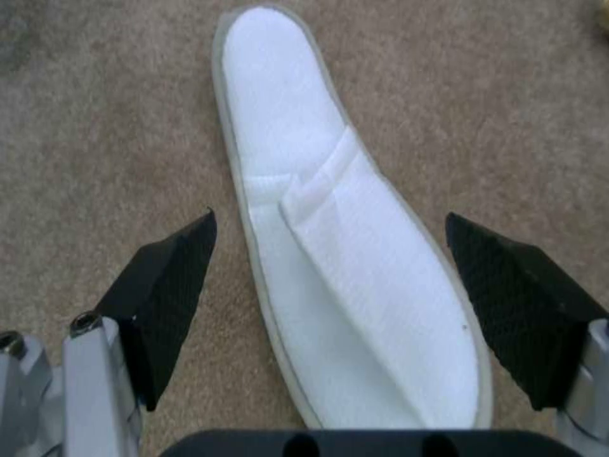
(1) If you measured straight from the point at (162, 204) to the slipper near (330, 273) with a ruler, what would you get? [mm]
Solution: 120 millimeters.
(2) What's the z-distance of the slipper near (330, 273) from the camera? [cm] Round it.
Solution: 16 centimeters.
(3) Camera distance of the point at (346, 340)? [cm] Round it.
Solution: 16 centimeters.
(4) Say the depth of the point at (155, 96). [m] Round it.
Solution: 0.23 meters.
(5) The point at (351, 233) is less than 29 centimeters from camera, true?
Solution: Yes.
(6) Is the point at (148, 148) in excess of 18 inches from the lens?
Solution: No.
